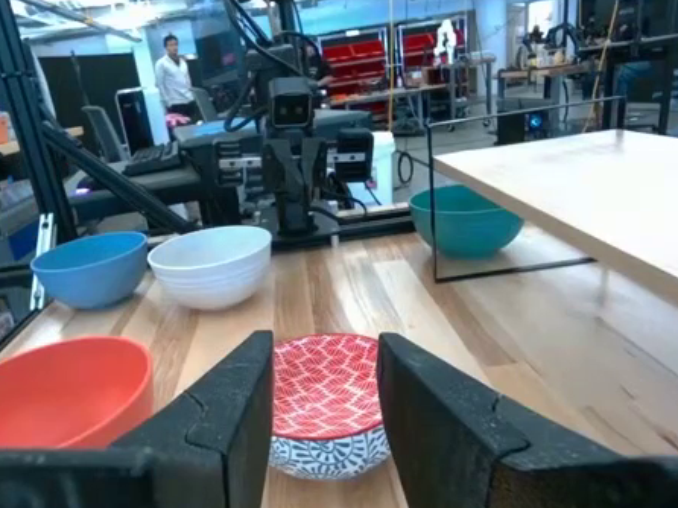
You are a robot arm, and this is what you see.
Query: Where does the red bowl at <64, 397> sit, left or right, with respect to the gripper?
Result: left
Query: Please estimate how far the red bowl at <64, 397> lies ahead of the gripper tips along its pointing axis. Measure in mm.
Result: roughly 240 millimetres
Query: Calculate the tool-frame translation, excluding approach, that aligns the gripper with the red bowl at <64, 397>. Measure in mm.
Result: left 188 millimetres, down 182 millimetres
